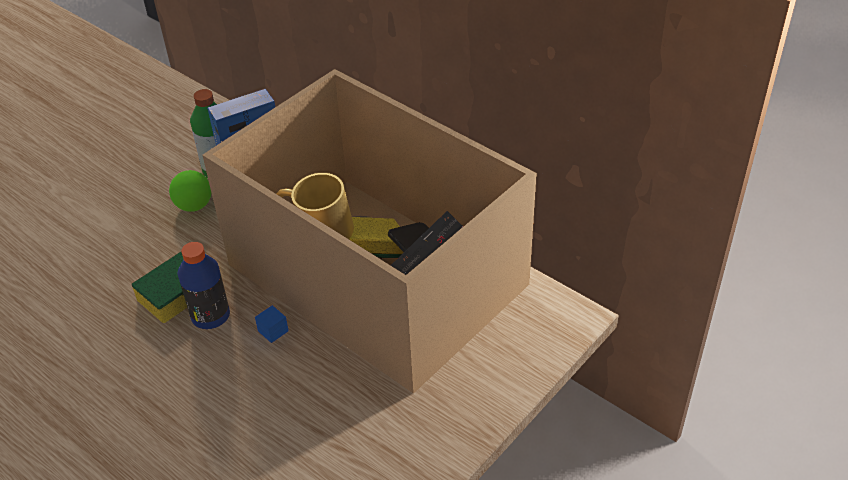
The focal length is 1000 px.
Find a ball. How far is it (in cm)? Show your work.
Pixel: (190, 191)
Opposite edges: (190, 170), (190, 211)
Apparent span = 211 - 170 = 41 px
Physical span: about 6.5 cm
Distance = focal length * physical span / apparent span = 1000 * 6.5 / 41 = 158.5 cm
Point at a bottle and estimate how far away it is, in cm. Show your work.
Pixel: (203, 287)
Opposite edges: (182, 290), (221, 280)
Apparent span = sqrt((221 - 182)^2 + (290 - 280)^2) = 40 px
Physical span: about 5.5 cm
Distance = focal length * physical span / apparent span = 1000 * 5.5 / 40 = 137.5 cm
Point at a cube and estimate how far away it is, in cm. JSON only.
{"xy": [271, 324], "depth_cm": 141.5}
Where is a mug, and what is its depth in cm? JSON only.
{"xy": [322, 196], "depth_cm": 142.6}
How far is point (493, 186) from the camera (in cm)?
140.5
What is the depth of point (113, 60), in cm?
194.5
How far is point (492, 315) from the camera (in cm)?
144.4
